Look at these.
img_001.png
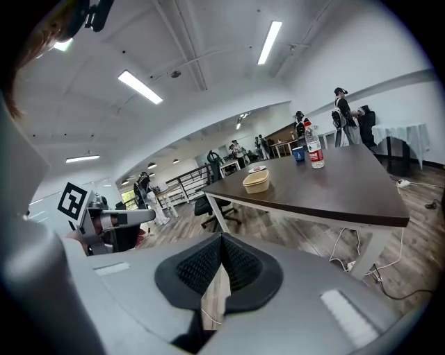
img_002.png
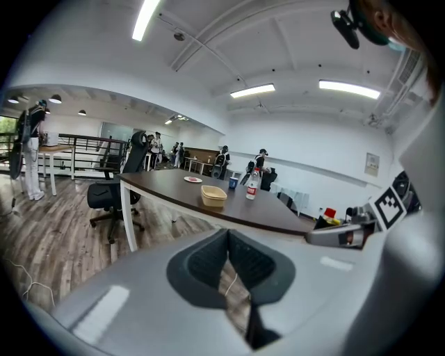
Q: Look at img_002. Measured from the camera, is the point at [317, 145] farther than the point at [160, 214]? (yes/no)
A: yes
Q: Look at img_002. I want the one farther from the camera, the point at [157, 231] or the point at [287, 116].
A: the point at [287, 116]
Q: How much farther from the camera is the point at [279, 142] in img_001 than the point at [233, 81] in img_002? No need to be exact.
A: 7 ft
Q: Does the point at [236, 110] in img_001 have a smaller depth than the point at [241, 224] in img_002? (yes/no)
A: no
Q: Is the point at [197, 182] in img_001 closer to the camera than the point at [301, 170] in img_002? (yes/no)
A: no
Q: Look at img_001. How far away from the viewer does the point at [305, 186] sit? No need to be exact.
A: 1 ft
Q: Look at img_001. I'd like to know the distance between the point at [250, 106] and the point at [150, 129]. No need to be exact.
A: 11 ft
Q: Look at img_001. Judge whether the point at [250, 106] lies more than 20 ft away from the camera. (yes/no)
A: no
